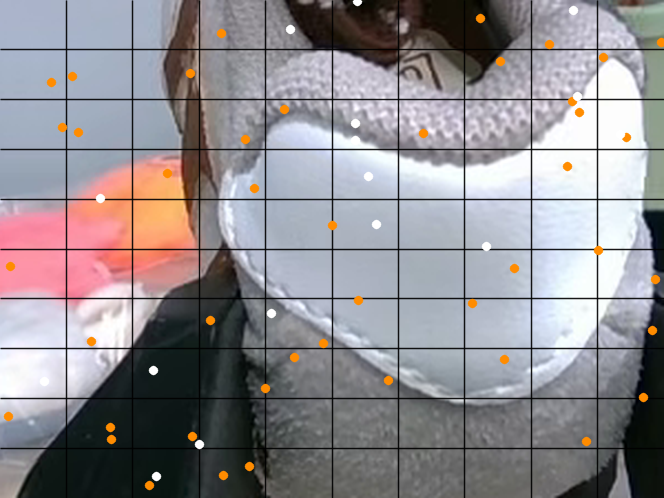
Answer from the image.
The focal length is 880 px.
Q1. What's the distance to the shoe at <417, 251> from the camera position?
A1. 7 cm or so.

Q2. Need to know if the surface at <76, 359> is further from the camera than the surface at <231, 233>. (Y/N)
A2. Y

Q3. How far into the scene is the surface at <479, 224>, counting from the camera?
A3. Close to 7 cm.

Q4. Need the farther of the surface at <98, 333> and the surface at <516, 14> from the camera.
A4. The surface at <98, 333> sits farther back.

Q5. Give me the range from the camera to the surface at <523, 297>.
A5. About 7 cm from the camera.

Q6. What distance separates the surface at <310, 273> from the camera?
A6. That's 8 cm.

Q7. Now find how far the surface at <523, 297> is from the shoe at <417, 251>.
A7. Just about 1 cm.

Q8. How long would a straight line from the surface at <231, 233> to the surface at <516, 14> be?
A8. About 3 cm.

